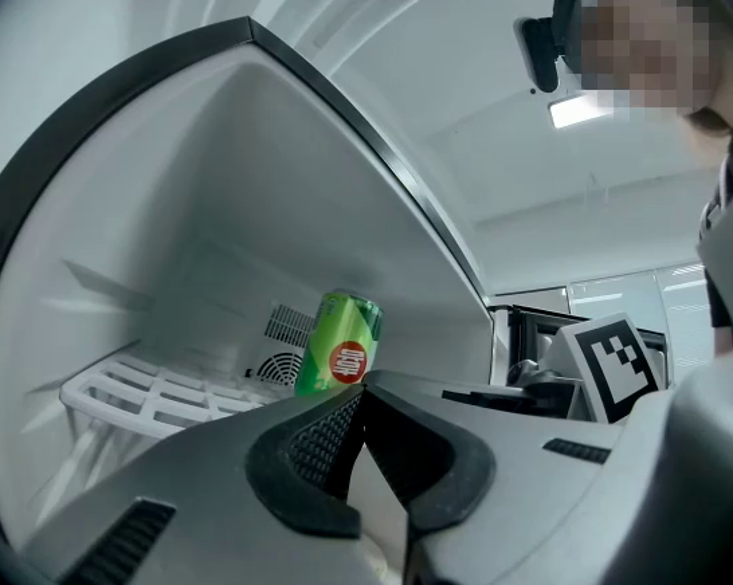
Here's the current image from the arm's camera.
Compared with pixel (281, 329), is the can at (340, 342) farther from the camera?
nope

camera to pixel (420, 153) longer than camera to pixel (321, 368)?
yep

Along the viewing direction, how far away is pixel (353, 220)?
around 14.4 centimetres

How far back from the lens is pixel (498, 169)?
around 182.3 centimetres

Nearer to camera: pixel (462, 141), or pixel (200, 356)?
pixel (200, 356)

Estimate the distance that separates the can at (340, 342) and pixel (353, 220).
around 9.7 centimetres

